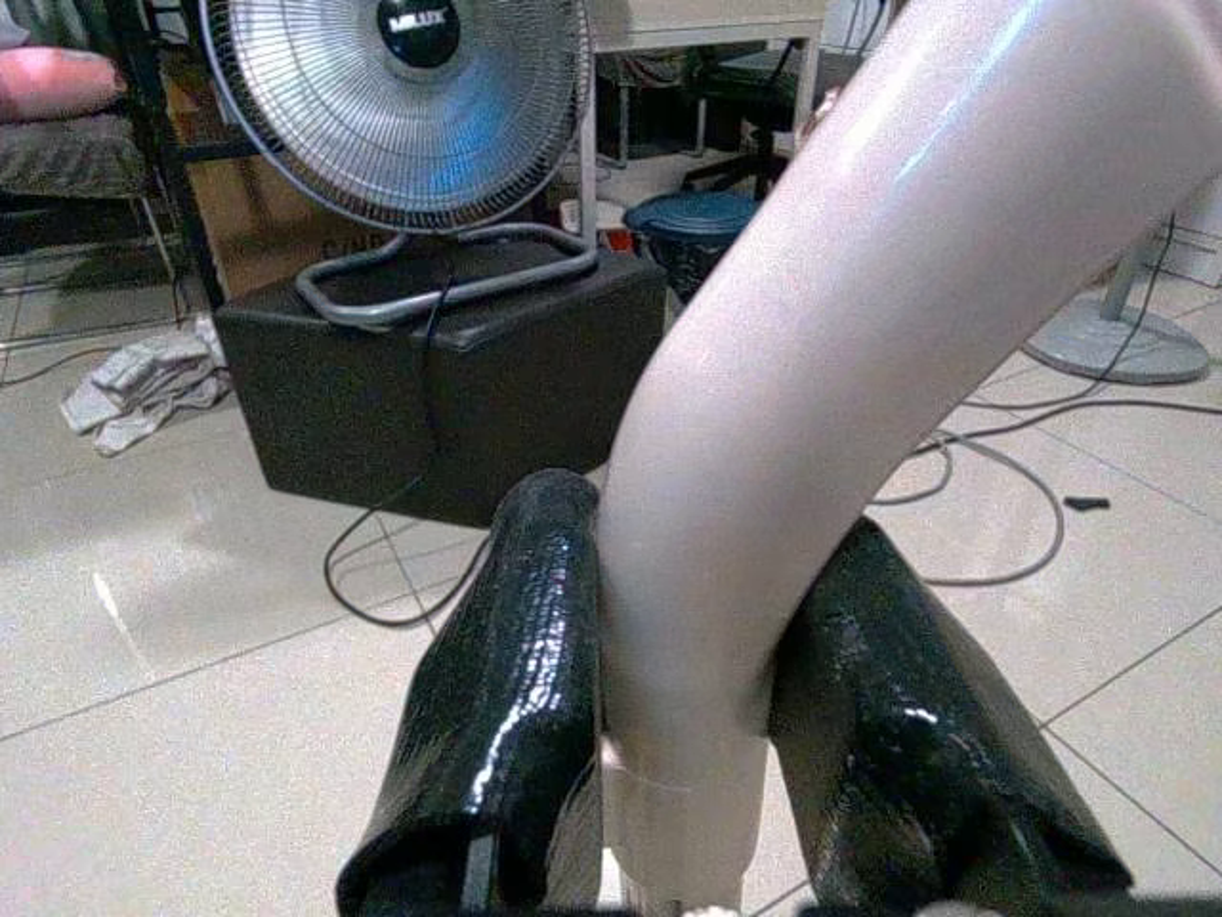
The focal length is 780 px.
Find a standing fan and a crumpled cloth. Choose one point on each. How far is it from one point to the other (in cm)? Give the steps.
Standing fan: at (396, 96), depth ≈ 85.2 cm
Crumpled cloth: at (138, 384), depth ≈ 120.2 cm
Gap across the image ≈ 58.0 cm
Depth gap = 120.2 - 85.2 = 35.0 cm
Total distance = sqrt(gap across the image^2 + depth gap^2) = sqrt(58.0^2 + 35.0^2) = 67.7 cm
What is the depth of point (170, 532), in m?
1.02
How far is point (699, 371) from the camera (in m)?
0.06
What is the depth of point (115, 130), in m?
1.37
